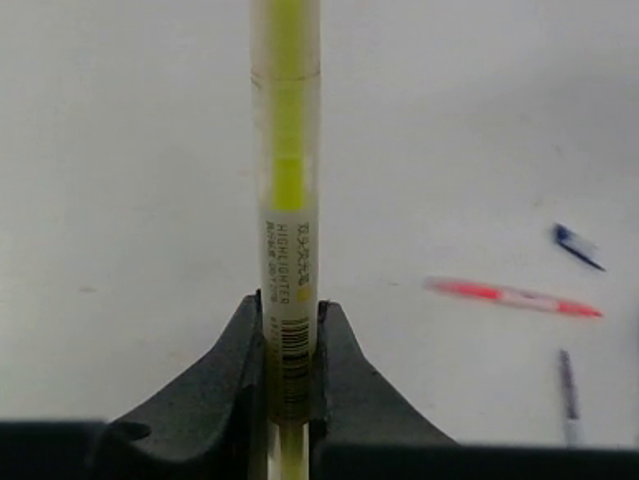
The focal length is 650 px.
The distance between the lens and the point at x=388, y=376 is 15 inches.
The distance between the lens and the point at x=359, y=152 is 16 inches.
The distance between the lens and the point at x=286, y=152 is 4 inches.
The distance between the lens and the point at x=459, y=249 is 17 inches.
The distance between the lens and the point at x=217, y=200 is 14 inches.
The distance between the lens and the point at x=98, y=101 is 14 inches.
